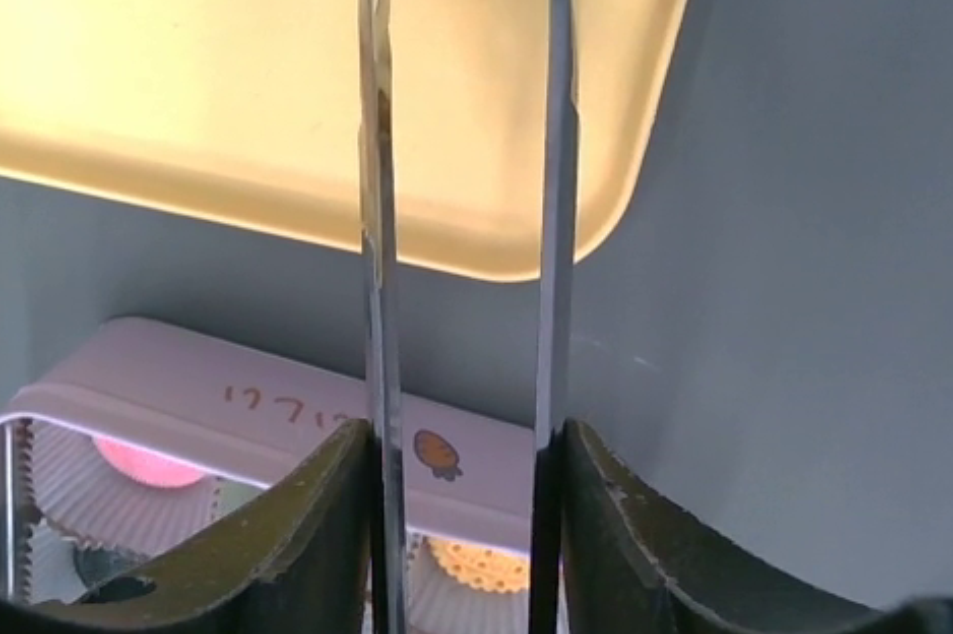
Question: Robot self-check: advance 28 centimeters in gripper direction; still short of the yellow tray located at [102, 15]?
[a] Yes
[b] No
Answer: [b] No

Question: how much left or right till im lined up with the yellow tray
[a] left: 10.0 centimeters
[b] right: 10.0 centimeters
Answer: [a] left: 10.0 centimeters

